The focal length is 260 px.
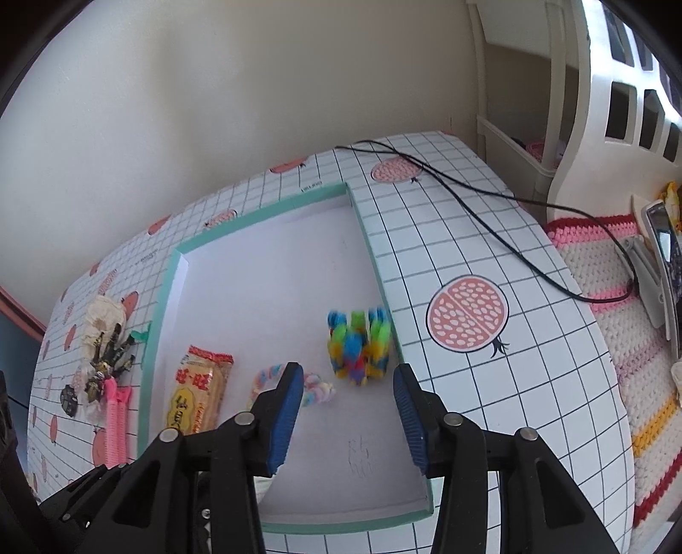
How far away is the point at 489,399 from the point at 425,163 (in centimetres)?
28.1

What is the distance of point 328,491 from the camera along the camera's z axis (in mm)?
132

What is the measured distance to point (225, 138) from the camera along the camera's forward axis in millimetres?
362

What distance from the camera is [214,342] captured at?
213 mm

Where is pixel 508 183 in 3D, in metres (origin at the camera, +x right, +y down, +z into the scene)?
(0.271, -0.190, 0.338)

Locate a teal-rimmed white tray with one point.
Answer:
[371, 273]

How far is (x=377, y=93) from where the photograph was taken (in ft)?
1.082

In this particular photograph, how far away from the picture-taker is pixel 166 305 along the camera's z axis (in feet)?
0.771

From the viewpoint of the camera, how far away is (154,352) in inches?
7.94

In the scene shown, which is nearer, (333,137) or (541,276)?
(541,276)

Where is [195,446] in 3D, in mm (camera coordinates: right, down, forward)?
(-46, 46, 63)

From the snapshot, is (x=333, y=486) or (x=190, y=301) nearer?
(x=333, y=486)

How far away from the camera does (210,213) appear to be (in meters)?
0.352

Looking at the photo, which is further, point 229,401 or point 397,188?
point 397,188

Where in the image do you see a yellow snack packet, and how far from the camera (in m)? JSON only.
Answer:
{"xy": [198, 394], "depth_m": 0.161}

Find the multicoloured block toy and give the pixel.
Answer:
[358, 347]

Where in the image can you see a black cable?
(482, 194)

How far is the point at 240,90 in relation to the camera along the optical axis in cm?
29.8

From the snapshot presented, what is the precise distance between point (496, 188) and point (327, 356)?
0.831 feet

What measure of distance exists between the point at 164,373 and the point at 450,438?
0.251 meters

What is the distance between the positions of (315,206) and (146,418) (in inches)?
10.56
